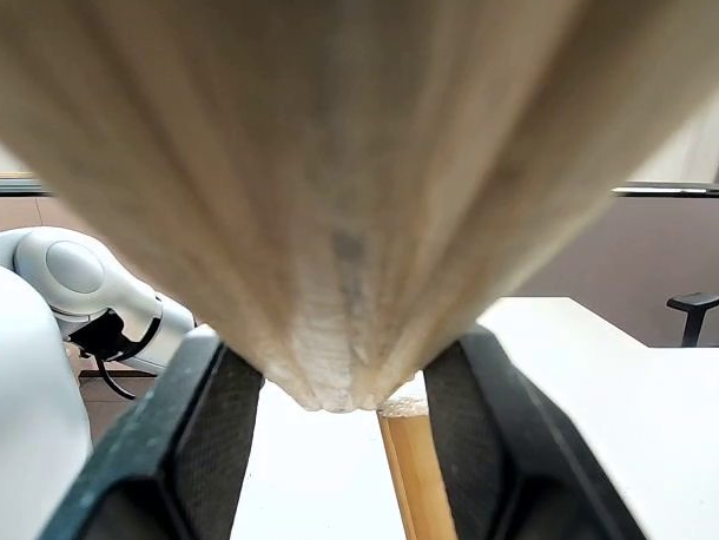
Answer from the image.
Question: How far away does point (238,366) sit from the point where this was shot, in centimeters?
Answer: 7

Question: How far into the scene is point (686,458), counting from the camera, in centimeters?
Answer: 44

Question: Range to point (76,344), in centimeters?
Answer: 31

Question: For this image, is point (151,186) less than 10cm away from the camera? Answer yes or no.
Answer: yes

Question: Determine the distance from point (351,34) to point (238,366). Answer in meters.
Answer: 0.06

